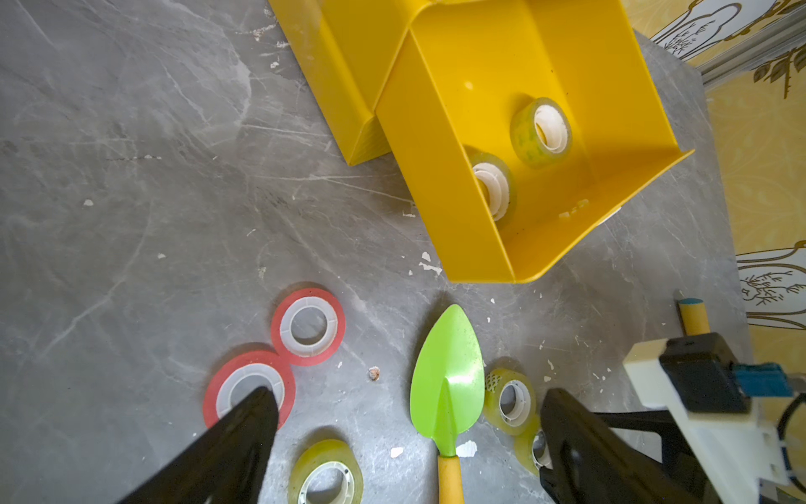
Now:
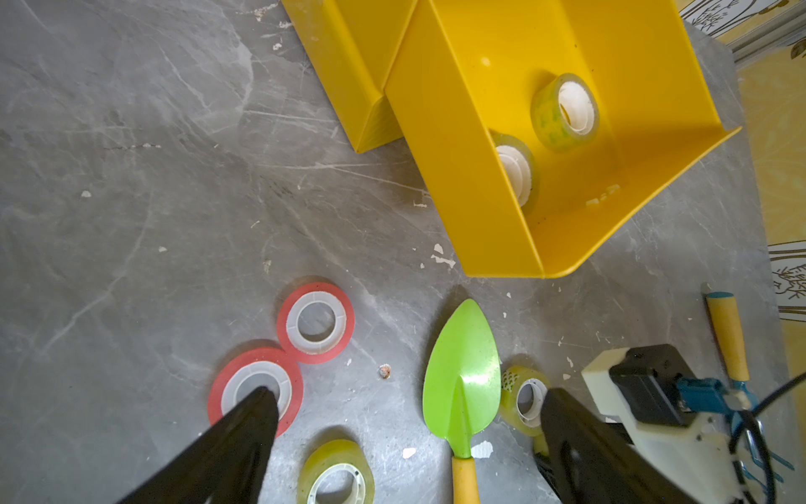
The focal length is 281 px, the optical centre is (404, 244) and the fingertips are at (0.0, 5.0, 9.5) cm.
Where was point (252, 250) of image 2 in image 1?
[248, 257]
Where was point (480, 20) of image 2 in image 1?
[464, 48]
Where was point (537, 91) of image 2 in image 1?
[515, 113]
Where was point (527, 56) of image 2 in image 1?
[508, 81]
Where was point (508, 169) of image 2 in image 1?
[486, 185]
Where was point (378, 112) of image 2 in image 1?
[369, 130]
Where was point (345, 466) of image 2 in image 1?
[335, 464]
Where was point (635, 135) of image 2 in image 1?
[605, 154]
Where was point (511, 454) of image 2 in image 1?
[494, 453]
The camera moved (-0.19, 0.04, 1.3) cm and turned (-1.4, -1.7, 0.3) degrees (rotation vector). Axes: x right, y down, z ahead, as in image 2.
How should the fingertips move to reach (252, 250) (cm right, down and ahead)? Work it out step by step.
In image 1: (248, 257)
Lens distortion: small
Corrected for the turn = (248, 257) rotated by (1.4, 1.7, -0.3) degrees = (259, 251)
Disparity in x = 259 - 252 = 7 px, too small to triangulate
Depth by eye: about 19.7 cm
Right of the camera = (x - centre x) * depth / focal length = (252 - 404) * 19.7 / 281 = -10.7 cm
Down from the camera = (y - centre y) * depth / focal length = (250 - 244) * 19.7 / 281 = 0.4 cm
Offset = (right, down, depth) - fingertips = (-10.7, 0.4, 19.7) - (0.0, 5.0, 9.5) = (-10.7, -4.6, 10.2) cm
Between the fingers? no
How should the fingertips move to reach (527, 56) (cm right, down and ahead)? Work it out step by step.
In image 1: (508, 81)
Lens distortion: small, but non-square pixels can throw off triangulation
Depth by eye: about 20.4 cm
Right of the camera: about 9.0 cm
Down from the camera: about -12.8 cm
Offset = (right, down, depth) - fingertips = (9.0, -12.8, 20.4) - (0.0, 5.0, 9.5) = (9.0, -17.8, 10.9) cm
Between the fingers? no
